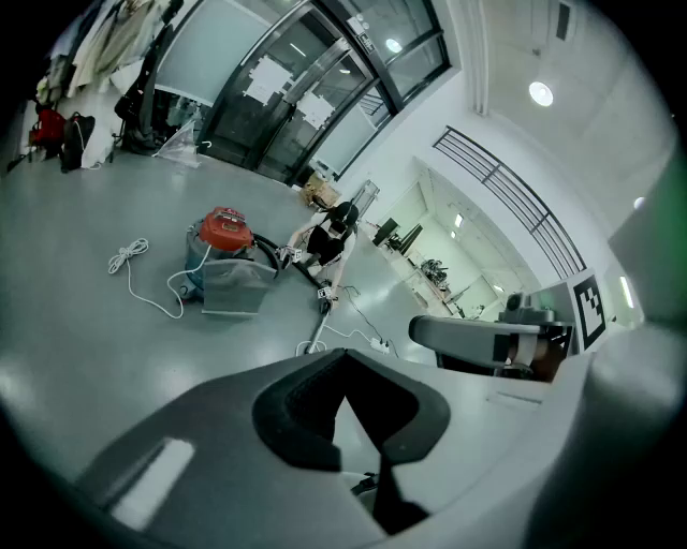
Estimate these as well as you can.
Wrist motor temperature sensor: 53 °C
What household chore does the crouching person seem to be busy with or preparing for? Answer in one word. Vacuuming
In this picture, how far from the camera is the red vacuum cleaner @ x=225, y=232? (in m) roughly 0.53 metres
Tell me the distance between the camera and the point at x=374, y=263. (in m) roughly 3.18 metres
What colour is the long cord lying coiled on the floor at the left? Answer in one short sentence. The cord is white.
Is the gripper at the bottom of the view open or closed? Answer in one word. Open
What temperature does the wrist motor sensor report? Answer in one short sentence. The wrist motor sensor reports 53 °C.
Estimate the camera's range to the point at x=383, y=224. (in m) roughly 5.26 metres
